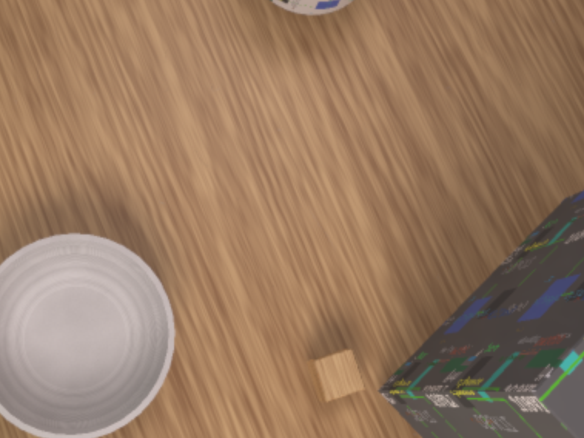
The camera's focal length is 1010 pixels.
distance from camera to the surface at (399,370)? No need to be exact.
0.54 m
Now find how far the surface at (399,370) is from the surface at (241,338). No need to be exact.
0.08 m
Need depth of the surface at (241,338) from the camera. No need to be exact.
0.53 m
How far back from the lens is the surface at (28,383)? No need to be exact.
0.51 m
Looking at this photo, what's the depth of the surface at (133,381)? No need to be exact.
0.51 m
I'd like to know the distance between the surface at (165,122) and the surface at (324,43). No need to be exact.
0.10 m
Roughly how far is the surface at (133,381) from the surface at (28,383) in the actual scene? No need to be exact.
0.05 m
